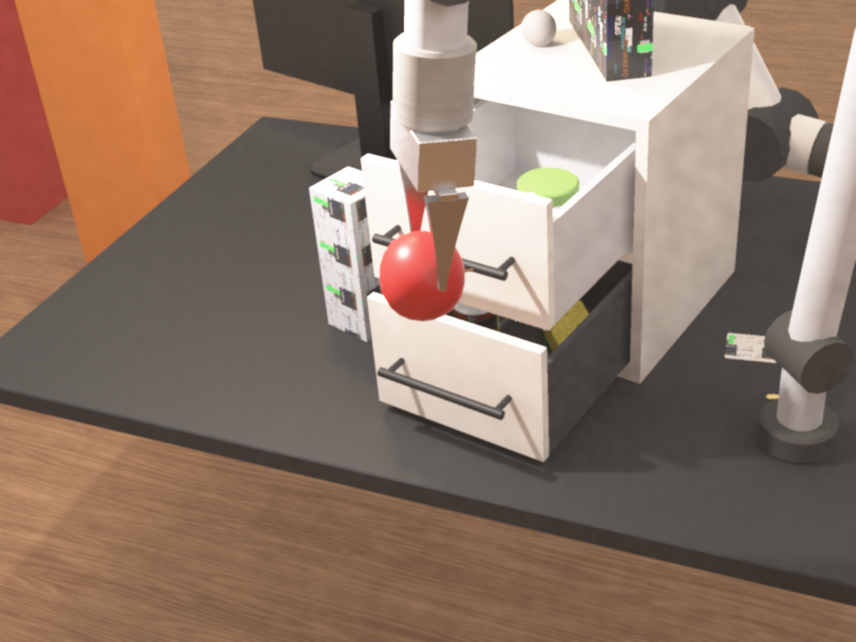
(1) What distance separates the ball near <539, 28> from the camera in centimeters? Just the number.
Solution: 143
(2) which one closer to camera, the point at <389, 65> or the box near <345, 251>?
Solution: box near <345, 251>
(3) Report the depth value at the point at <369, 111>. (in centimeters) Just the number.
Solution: 190
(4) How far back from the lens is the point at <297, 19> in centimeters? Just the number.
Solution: 194
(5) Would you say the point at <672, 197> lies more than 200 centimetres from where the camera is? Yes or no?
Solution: No.
